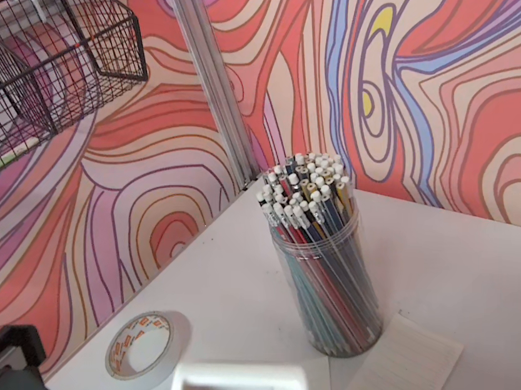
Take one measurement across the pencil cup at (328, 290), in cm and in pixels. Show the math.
Real size ≈ 7.3 cm
Edges: (297, 299), (370, 280)
Apparent size = √((370 - 297)² + (299 - 280)²) = 75 px
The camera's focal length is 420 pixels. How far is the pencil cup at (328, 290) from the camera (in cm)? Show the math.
Depth = focal length × real size / apparent size = 420 × 7.3 / 75 = 40.9 cm
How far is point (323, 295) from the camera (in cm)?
39.7
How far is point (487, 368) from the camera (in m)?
0.381
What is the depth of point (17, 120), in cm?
51.8
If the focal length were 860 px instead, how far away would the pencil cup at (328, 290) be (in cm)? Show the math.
Depth = focal length × real size / apparent size = 860 × 7.3 / 75 = 83.7 cm
